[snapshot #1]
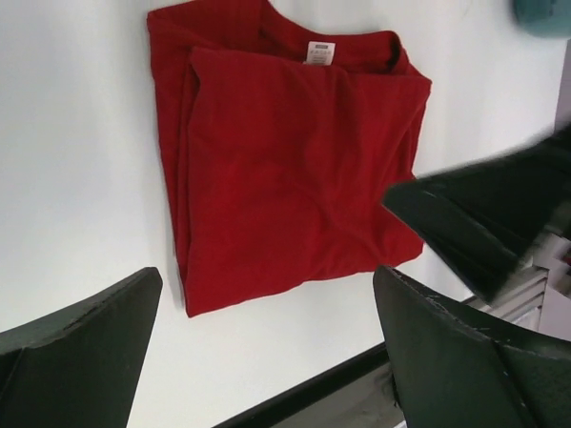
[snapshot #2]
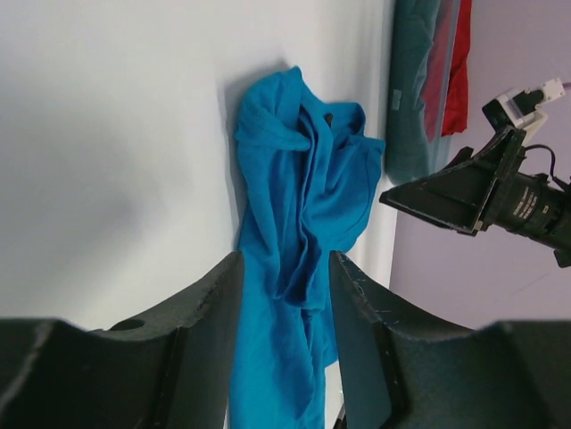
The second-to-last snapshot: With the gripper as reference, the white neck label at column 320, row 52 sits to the right.
